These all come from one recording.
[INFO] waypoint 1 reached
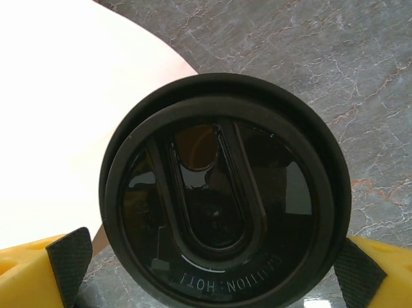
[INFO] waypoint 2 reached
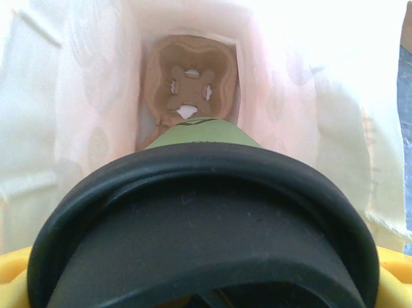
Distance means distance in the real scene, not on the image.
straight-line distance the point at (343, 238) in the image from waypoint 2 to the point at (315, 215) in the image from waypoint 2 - 1.0 cm
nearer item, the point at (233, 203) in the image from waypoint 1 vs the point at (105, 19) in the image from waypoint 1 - The point at (233, 203) in the image from waypoint 1
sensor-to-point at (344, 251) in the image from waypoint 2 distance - 6.8 cm
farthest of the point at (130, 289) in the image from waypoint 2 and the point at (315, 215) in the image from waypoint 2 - The point at (315, 215) in the image from waypoint 2
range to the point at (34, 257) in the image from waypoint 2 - 6.3 cm
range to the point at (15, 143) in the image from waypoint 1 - 17.2 cm
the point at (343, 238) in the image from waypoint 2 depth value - 6.6 cm
